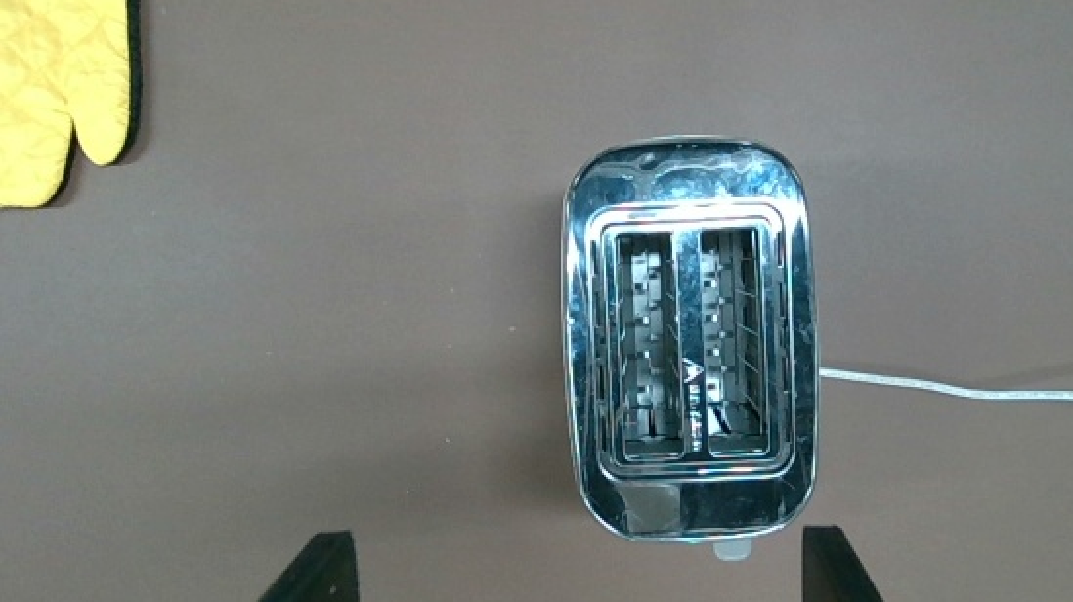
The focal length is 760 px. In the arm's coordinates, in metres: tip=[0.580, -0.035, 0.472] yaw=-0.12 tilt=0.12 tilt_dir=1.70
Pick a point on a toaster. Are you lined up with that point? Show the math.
Toaster: pixel (690, 339)
Going straight down, the gripper lands at: (623, 364)
Error right in the image ≈ 0.041 m
Error up in the image ≈ 0.016 m
Image right, in the arm's axes = (cos(yaw), sin(yaw)) = (cos(-0.12), sin(-0.12)) = (0.993, -0.120)
Image up, in the arm's axes = (-sin(yaw), cos(yaw)) = (0.120, 0.993)
Move = error right × image right + error up × image up = 0.041 × (0.993, -0.120) + 0.016 × (0.120, 0.993) = (0.043, 0.011) m
Goal = tip + move = (0.580, -0.035) + (0.043, 0.011) = (0.623, -0.024) m
Distance to move = √(0.043² + 0.011²) = 0.044 m
Lined up (within 0.02 m)? 0.044 ≥ 0.02, so no
